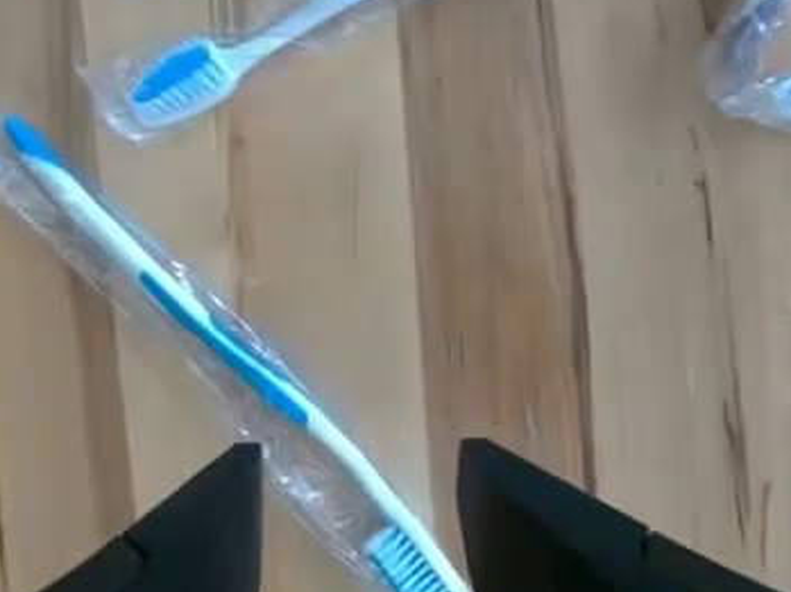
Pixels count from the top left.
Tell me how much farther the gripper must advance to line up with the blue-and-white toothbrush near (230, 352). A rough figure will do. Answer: 9 centimetres
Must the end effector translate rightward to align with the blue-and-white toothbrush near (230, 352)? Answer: no
